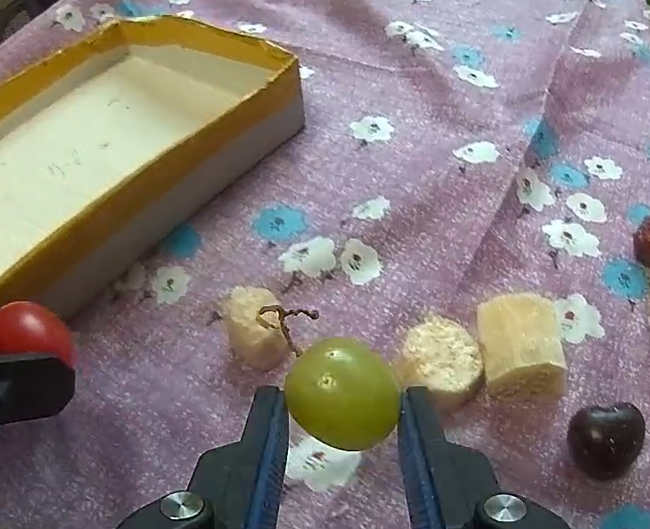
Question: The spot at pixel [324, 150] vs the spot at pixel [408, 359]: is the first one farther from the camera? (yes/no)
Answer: yes

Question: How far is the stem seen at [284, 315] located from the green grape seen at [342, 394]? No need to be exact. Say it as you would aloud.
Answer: ten centimetres

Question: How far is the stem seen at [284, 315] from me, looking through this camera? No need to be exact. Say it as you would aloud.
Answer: twenty-one centimetres

